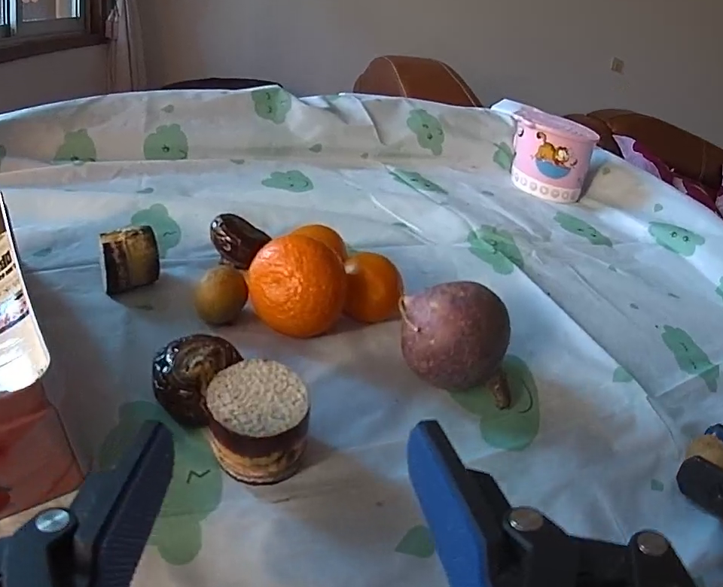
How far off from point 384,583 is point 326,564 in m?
0.019

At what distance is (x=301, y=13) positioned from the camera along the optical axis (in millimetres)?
2148

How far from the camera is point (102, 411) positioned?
0.152 meters

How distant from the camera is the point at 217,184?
0.370m

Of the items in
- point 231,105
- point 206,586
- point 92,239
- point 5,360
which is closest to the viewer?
point 206,586

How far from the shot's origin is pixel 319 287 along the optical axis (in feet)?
0.636

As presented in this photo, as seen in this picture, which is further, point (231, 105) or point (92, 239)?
point (231, 105)

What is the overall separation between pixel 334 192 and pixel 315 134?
112 millimetres

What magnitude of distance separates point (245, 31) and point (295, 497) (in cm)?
258.4

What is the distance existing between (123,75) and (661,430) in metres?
2.475

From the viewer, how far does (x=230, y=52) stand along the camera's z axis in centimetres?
221.4

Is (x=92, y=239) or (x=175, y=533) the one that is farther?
(x=92, y=239)

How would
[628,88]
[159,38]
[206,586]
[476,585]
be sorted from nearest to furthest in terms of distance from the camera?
1. [476,585]
2. [206,586]
3. [159,38]
4. [628,88]

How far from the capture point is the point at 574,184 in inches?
18.47

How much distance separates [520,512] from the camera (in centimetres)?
7.5

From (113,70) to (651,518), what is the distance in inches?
99.98

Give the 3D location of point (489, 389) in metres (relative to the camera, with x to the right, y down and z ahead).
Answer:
(0.058, 0.042, 0.199)

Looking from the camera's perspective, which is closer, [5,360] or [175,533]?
[175,533]

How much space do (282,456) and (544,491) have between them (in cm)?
10.0

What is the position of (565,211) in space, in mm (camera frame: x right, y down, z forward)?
(220, -88, 453)

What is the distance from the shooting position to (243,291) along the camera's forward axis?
0.210 metres

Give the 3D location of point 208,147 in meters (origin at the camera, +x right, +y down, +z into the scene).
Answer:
(-0.144, -0.144, 0.414)

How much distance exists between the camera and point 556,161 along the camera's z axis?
0.452 meters
